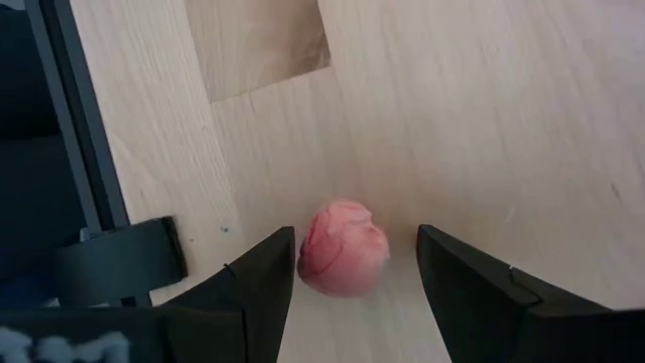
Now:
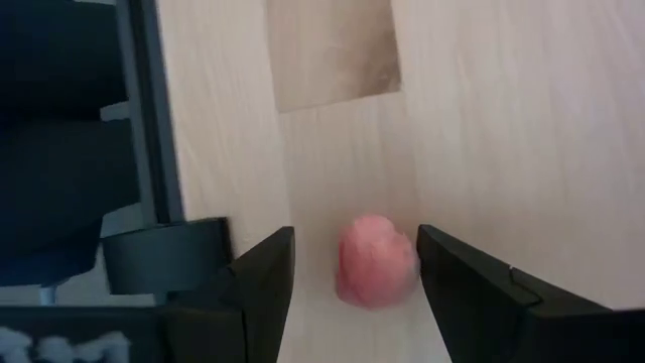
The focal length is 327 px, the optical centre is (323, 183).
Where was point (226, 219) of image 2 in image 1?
[171, 218]
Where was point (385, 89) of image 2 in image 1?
[315, 65]
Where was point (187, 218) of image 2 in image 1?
[131, 221]
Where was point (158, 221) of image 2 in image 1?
[103, 228]
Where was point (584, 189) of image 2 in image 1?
[521, 150]
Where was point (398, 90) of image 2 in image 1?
[328, 65]
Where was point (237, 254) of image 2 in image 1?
[186, 252]
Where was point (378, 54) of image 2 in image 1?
[304, 30]
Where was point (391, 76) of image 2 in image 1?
[319, 51]
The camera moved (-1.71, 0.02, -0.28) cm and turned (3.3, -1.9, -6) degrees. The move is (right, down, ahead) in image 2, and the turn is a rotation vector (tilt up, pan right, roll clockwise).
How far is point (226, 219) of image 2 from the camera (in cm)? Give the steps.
Match in image 1: (171, 218)
Lens distortion: small
Without the rotation = (171, 218) rotated by (-3.3, 1.9, 6) degrees = (179, 221)
Parallax in x = 179 - 226 = -47 px
Pixels from centre = 179 - 323 = -144 px
Depth = (focal length · move right - pixels from centre · move ahead) / parallax = (327 · (-1.71) - (-144) · (-0.28)) / (-47) = (-559.17 - 40.32) / (-47) = -599.49 / (-47) = 12.8 cm
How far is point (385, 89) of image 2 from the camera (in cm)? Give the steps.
Match in image 1: (315, 65)
Lens distortion: small
Without the rotation = (315, 65) rotated by (-3.3, 1.9, 6) degrees = (337, 86)
Parallax in x = 337 - 385 = -48 px
Pixels from centre = 337 - 323 = 14 px
Depth = (focal length · move right - pixels from centre · move ahead) / parallax = (327 · (-1.71) - 14 · (-0.28)) / (-48) = (-559.17 - (-3.92)) / (-48) = -555.25 / (-48) = 11.6 cm
